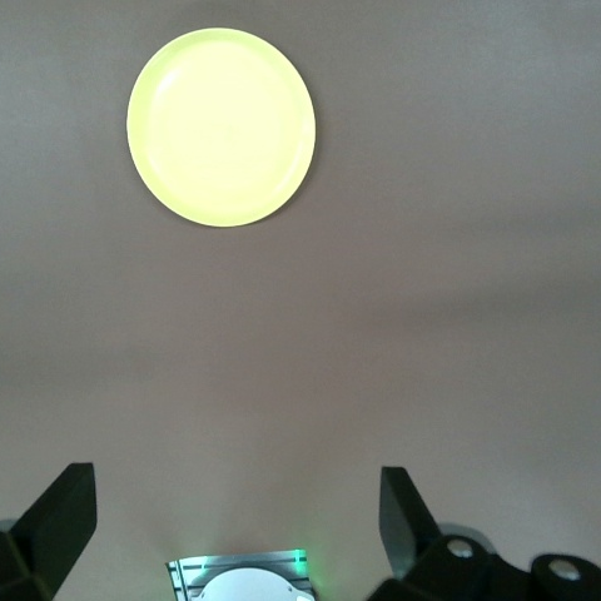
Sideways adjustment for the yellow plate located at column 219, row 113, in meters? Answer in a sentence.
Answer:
The lateral move that lines the hand up with the yellow plate located at column 219, row 113 is 0.041 m left.
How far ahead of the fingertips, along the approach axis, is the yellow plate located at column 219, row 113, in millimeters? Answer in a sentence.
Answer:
Along the tool axis, the yellow plate located at column 219, row 113 sits beyond the tool tip by 342 mm.
